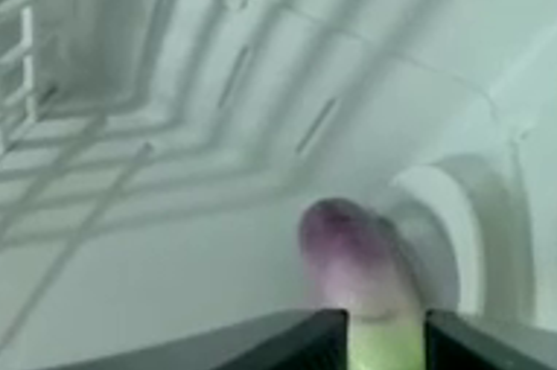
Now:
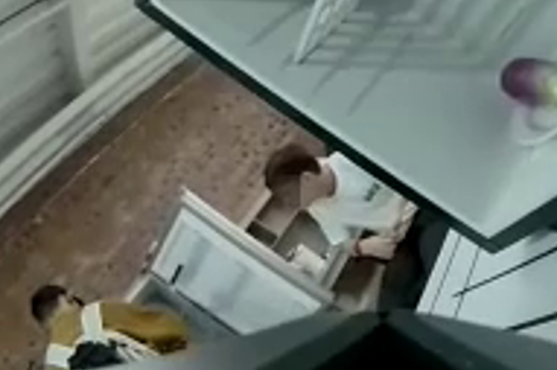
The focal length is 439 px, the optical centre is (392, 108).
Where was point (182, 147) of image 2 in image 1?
hidden
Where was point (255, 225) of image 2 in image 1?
hidden
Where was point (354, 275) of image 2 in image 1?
hidden
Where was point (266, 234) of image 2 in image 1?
hidden
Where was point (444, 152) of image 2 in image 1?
out of view
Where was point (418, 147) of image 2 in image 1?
out of view
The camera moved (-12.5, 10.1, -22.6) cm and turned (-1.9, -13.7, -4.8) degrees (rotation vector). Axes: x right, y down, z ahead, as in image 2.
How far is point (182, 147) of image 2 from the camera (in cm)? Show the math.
Match in image 1: hidden, so can't triangulate
Depth by eye ≈ 305.8 cm
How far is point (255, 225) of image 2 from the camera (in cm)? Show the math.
Match in image 1: hidden, so can't triangulate
Depth by eye ≈ 280.8 cm
